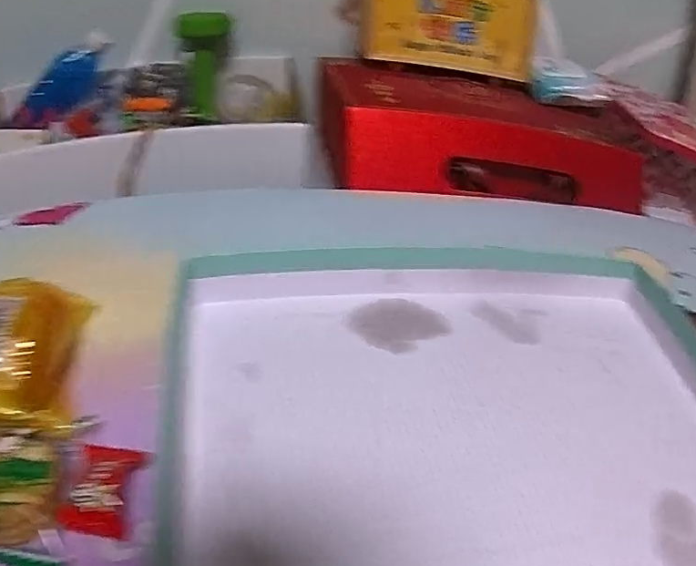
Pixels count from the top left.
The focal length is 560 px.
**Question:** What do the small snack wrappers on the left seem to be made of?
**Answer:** They seem to be made of shiny plastic or foil film.

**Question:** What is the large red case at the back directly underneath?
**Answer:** It is under a yellow box with colourful printing on it.

**Question:** The tray @ x=173, y=451 closer than 10 cm to the lens?
**Answer:** No

**Question:** Checking: how far is the tray @ x=173, y=451 from the spot at pixel x=96, y=99 (cm)? Leave out the unit.
**Answer:** 57.5

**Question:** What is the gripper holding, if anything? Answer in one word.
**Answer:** Nothing

